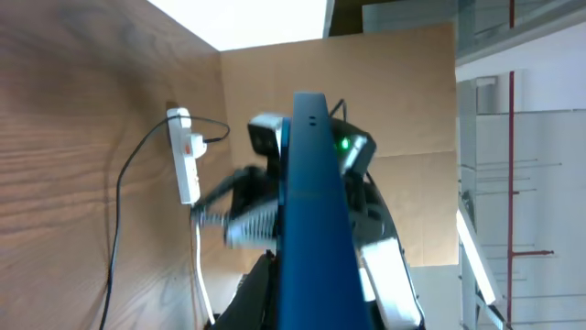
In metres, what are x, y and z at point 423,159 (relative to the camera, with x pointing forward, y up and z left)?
(0.985, 0.018, -0.425)

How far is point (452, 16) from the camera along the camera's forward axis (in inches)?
115.06

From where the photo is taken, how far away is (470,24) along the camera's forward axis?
9.569ft

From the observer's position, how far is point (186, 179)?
63.3cm

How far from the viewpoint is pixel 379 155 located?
0.997 meters

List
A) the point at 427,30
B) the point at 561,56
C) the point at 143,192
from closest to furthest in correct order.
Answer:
1. the point at 143,192
2. the point at 427,30
3. the point at 561,56

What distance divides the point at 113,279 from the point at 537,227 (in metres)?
3.588

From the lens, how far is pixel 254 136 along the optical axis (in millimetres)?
307

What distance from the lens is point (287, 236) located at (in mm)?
71

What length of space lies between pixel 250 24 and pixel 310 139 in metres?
0.777

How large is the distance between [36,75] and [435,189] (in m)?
1.028

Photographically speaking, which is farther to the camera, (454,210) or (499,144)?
(499,144)

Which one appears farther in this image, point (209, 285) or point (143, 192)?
point (209, 285)

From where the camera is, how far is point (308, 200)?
80 millimetres

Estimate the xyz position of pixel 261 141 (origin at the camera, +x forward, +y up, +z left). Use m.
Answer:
(0.306, 0.024, 0.035)

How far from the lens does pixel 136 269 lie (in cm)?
47.2

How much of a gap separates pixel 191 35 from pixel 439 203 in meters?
0.926

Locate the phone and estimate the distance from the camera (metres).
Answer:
(311,220), 0.075 metres
